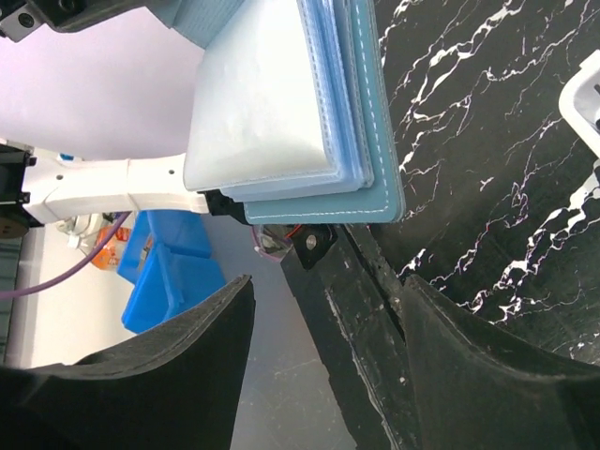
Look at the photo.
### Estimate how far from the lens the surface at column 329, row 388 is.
47.6 centimetres or so.

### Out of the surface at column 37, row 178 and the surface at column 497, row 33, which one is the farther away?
The more distant is the surface at column 37, row 178.

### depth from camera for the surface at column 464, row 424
7.6 centimetres or so.

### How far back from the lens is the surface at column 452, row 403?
Maybe 8.4 centimetres.

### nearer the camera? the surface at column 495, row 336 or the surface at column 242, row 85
Going with the surface at column 495, row 336.

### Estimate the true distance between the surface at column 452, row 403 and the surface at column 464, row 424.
About 0.8 centimetres, straight-line.

